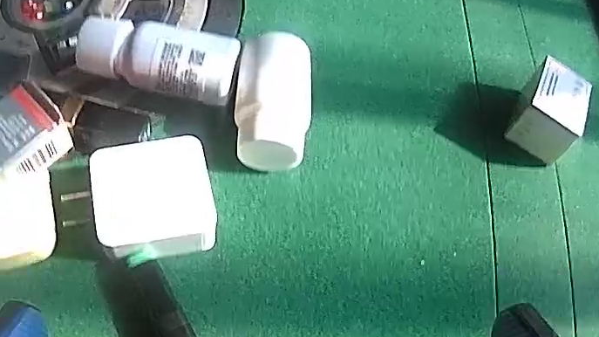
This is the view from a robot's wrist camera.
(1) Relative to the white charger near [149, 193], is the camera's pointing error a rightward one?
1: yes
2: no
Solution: 1: yes
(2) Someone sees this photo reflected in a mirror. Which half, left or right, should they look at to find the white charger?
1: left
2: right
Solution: 2: right
